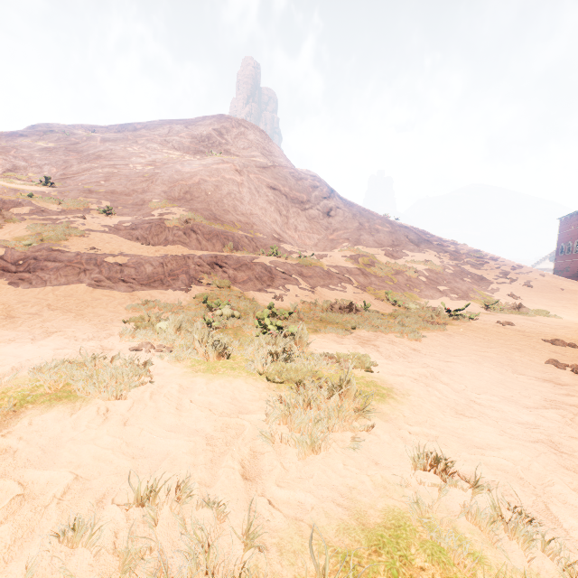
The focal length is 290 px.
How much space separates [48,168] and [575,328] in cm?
3077

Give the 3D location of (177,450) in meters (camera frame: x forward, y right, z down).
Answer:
(2.02, -0.78, 1.13)

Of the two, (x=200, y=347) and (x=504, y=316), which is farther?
(x=504, y=316)

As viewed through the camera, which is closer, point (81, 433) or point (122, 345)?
point (81, 433)

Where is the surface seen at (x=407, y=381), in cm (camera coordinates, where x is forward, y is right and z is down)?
(366, 150, 117)

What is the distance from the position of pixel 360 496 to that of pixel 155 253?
10.3 m

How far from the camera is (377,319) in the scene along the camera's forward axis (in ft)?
26.0

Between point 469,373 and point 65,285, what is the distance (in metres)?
9.67

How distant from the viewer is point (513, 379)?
4016mm

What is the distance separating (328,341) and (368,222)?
20.0 meters

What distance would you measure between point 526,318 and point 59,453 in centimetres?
1469

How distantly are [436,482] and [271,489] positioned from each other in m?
1.06

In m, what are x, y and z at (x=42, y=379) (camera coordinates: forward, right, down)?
(2.94, -2.50, 0.92)

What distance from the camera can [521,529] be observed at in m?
1.48

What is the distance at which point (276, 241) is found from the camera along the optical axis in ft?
54.4

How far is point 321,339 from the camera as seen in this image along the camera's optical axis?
5.70 metres

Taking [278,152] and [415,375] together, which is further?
[278,152]

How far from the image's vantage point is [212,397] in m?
2.83

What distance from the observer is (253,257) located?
37.9 ft

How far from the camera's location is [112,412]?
249 cm

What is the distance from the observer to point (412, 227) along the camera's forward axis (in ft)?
86.3

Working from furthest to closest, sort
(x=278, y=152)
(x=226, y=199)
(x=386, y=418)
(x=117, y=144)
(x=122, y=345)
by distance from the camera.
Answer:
1. (x=278, y=152)
2. (x=117, y=144)
3. (x=226, y=199)
4. (x=122, y=345)
5. (x=386, y=418)

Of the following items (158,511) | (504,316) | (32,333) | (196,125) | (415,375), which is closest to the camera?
(158,511)
